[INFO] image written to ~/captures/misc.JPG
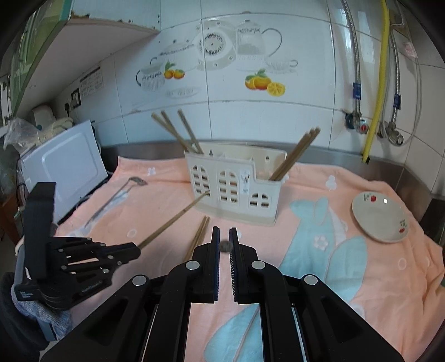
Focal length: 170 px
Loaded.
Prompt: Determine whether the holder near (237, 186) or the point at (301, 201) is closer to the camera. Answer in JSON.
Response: {"result": "holder near (237, 186)"}

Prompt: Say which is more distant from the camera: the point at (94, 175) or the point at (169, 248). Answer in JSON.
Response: {"result": "point at (94, 175)"}

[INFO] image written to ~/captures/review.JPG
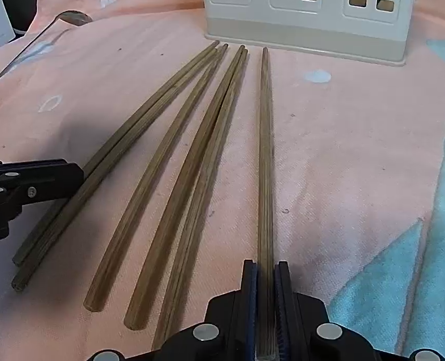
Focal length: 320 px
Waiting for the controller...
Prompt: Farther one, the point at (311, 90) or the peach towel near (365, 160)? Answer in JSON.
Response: {"result": "point at (311, 90)"}

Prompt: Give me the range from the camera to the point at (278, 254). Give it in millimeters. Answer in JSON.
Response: {"result_mm": 132}

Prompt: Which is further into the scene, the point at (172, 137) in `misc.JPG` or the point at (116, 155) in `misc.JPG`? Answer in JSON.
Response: {"result": "point at (116, 155) in `misc.JPG`"}

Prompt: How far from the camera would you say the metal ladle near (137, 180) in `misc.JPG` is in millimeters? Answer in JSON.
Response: {"result_mm": 478}

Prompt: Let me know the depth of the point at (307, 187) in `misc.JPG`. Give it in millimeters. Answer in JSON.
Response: {"result_mm": 429}

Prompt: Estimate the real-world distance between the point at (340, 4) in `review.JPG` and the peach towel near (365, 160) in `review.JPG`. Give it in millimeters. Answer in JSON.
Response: {"result_mm": 139}

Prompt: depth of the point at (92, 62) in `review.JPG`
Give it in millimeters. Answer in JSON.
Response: {"result_mm": 300}

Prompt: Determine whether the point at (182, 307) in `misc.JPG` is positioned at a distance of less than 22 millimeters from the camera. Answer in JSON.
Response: {"result": false}

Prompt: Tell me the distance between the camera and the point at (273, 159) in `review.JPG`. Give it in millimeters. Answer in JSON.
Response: {"result_mm": 170}

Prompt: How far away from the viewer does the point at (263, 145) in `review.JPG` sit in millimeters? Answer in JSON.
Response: {"result_mm": 175}

